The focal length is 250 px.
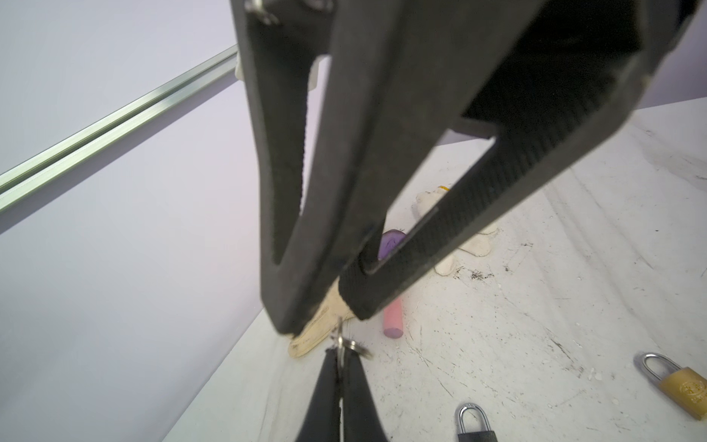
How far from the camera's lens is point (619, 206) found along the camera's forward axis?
1.077ft

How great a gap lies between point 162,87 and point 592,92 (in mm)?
528

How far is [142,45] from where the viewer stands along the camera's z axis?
38.8cm

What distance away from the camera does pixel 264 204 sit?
6.4cm

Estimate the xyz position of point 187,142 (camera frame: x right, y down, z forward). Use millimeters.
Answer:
(-299, -132, 446)

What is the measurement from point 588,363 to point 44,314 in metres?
0.645

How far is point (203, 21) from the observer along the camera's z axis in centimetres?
44.7

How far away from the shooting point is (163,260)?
42.8 centimetres

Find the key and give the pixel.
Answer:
[341, 333]

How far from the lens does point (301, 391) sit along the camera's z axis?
35.7 cm

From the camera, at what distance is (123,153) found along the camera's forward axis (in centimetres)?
38.5

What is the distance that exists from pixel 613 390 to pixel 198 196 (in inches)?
23.00

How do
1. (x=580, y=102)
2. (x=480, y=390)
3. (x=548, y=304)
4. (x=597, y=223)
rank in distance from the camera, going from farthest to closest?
1. (x=597, y=223)
2. (x=548, y=304)
3. (x=480, y=390)
4. (x=580, y=102)

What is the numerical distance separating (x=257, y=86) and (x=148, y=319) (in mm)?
519

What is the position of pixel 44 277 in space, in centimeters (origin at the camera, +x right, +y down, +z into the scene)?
(-42.5, 7.3, 33.3)

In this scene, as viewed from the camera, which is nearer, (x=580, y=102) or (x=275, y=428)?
(x=580, y=102)

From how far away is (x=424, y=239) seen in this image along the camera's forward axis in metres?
0.067

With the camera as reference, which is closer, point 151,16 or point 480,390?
point 480,390
